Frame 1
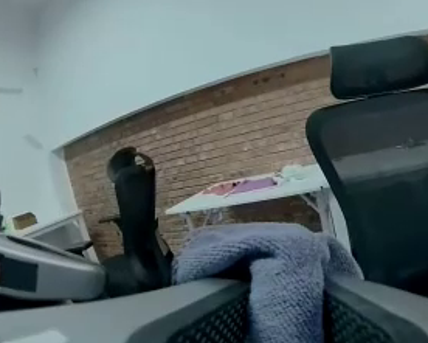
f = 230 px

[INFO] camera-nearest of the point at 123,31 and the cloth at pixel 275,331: The cloth at pixel 275,331
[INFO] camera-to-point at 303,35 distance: 1.2 meters
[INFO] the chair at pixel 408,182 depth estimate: 0.4 meters
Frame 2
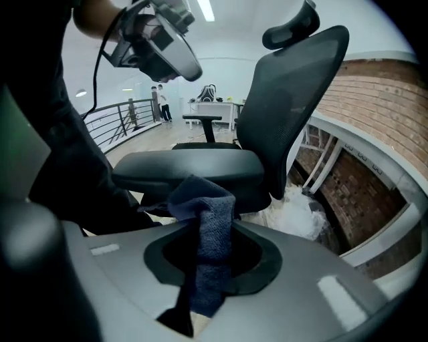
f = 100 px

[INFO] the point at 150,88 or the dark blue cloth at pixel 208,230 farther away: The point at 150,88
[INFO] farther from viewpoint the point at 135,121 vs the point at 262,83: The point at 135,121
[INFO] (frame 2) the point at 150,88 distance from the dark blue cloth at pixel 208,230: 4.6 meters
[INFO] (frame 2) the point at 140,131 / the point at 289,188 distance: 3.8 meters
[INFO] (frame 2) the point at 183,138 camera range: 2.1 meters
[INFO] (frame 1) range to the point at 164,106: 1.8 meters
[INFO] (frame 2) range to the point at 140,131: 2.6 meters
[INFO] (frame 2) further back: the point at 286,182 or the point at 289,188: The point at 286,182
